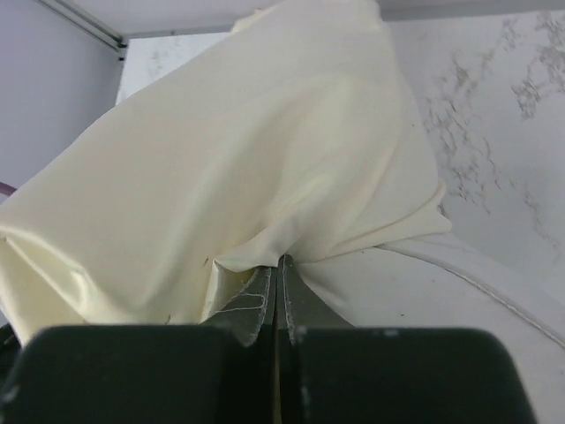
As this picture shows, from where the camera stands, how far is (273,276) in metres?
0.113

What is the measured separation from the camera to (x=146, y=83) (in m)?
0.698

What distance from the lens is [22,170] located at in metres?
0.659

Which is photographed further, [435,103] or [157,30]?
[157,30]

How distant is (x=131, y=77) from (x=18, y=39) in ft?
0.630

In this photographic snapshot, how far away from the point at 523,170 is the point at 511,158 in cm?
2.0

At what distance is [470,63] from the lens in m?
0.453

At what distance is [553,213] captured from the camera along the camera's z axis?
0.399 m

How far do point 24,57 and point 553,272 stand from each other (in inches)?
35.32

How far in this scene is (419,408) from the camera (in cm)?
2.9

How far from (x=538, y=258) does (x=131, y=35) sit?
829 mm

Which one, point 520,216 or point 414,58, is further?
point 414,58

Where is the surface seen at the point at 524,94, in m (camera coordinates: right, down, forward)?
(0.303, -0.146, 0.423)

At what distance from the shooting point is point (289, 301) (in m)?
0.092

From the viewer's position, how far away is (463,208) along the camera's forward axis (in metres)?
0.438

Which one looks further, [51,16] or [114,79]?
[114,79]

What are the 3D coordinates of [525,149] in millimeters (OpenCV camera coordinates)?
(299, -77, 417)
